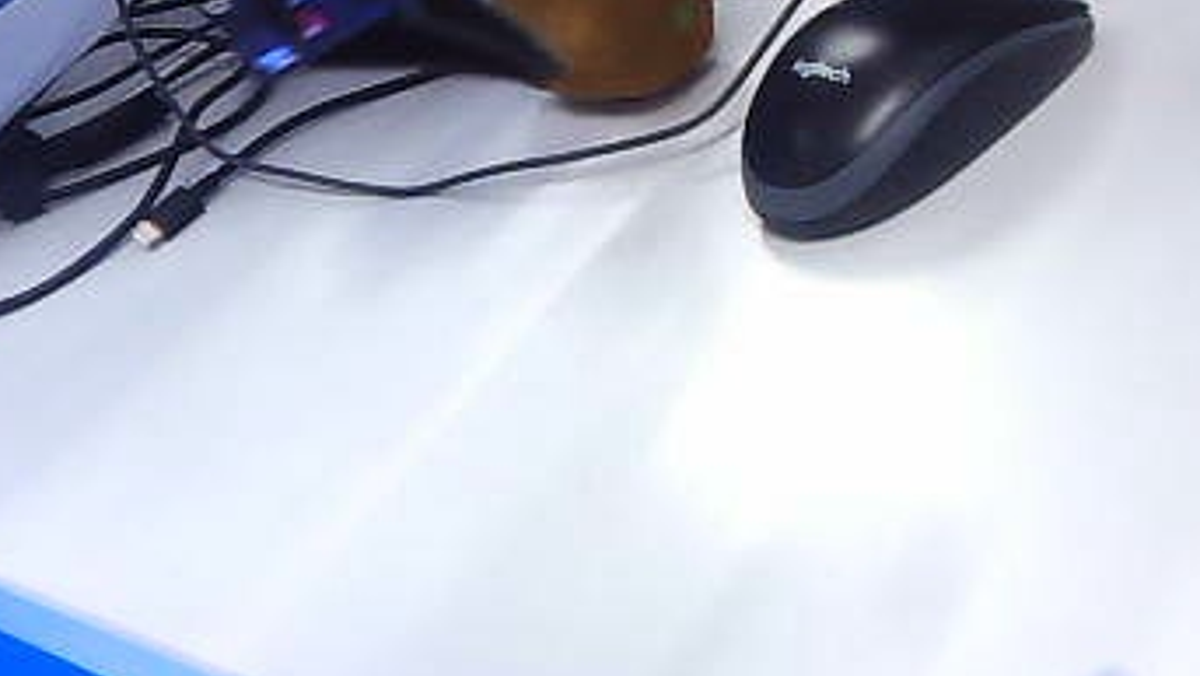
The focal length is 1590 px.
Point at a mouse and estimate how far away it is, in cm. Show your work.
Location: (904, 78)
Edges: (850, 1), (960, 168)
Apparent size = √((960 − 850)² + (168 − 1)²) = 200 px
True size ≈ 5.5 cm
Distance from the camera = focal length × true size / apparent size = 1590 × 5.5 / 200 = 43.7 cm
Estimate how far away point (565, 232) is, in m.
0.446
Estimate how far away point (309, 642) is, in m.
0.344
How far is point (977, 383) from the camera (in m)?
0.344
